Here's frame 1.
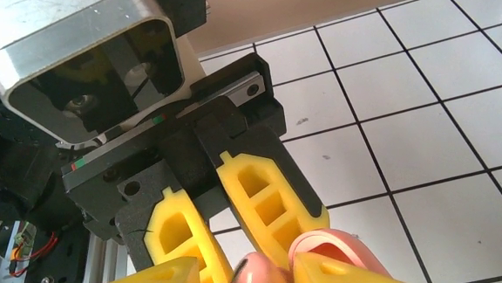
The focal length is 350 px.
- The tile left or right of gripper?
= right
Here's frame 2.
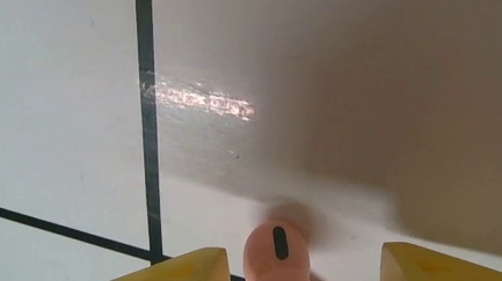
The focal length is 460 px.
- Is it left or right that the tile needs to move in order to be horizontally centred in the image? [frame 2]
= right
